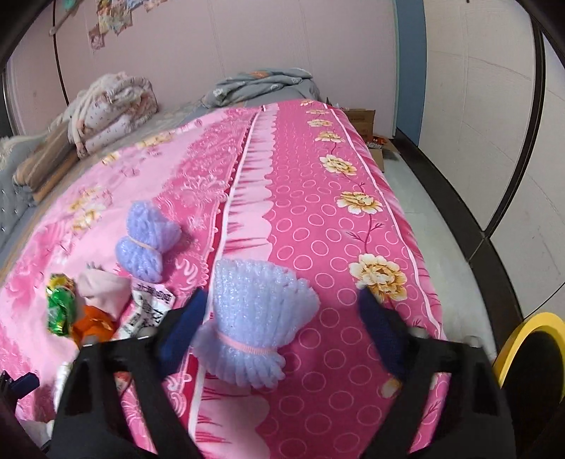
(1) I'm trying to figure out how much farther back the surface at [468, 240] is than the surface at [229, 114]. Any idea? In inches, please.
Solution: 6.4in
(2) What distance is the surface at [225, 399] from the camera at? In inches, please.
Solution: 3.9in
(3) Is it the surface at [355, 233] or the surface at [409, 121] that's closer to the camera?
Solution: the surface at [355, 233]
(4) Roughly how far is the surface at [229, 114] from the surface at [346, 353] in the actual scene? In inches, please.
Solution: 24.6in
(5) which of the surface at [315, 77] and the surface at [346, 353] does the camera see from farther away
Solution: the surface at [315, 77]
